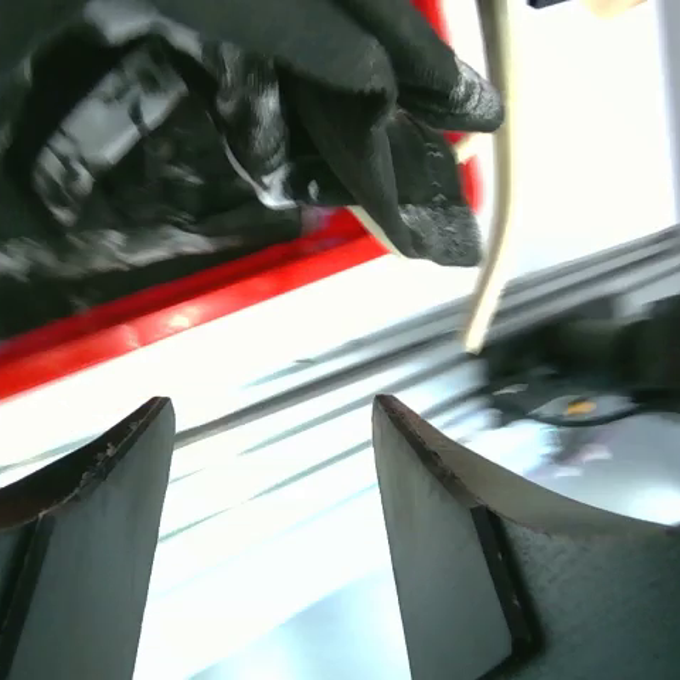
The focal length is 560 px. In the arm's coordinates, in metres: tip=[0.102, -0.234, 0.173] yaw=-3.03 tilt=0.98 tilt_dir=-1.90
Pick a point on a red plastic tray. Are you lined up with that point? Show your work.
Red plastic tray: pixel (146, 318)
Spot straight below the gripper: (104, 357)
Offset right in the image ≈ 0.002 m
Offset up in the image ≈ 0.022 m
Image right, in the arm's axes = (cos(yaw), sin(yaw)) = (cos(-3.03), sin(-3.03)) = (-0.994, -0.111)
Image up, in the arm's axes = (-sin(yaw), cos(yaw)) = (0.111, -0.994)
Move = offset right · image right + offset up · image up = 0.002 · (-0.994, -0.111) + 0.022 · (0.111, -0.994) = (0.000, -0.022) m
Goal = tip + move = (0.102, -0.234) + (0.000, -0.022) = (0.102, -0.256) m
Distance to move = √(0.000² + (-0.022)²) = 0.022 m
Lined up (within 0.02 m)? 0.022 ≥ 0.02, so no
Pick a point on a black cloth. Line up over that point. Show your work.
Black cloth: pixel (275, 95)
Spot straight below the gripper: (104, 357)
Offset right in the image ≈ 0.001 m
Offset up in the image ≈ 0.079 m
Image right, in the arm's axes = (cos(yaw), sin(yaw)) = (cos(-3.03), sin(-3.03)) = (-0.994, -0.111)
Image up, in the arm's axes = (-sin(yaw), cos(yaw)) = (0.111, -0.994)
Move = offset right · image right + offset up · image up = 0.001 · (-0.994, -0.111) + 0.079 · (0.111, -0.994) = (0.008, -0.079) m
Goal = tip + move = (0.102, -0.234) + (0.008, -0.079) = (0.110, -0.313) m
Distance to move = √(0.008² + (-0.079)²) = 0.079 m
Already lined up (within 0.02 m)? 0.079 ≥ 0.02, so no
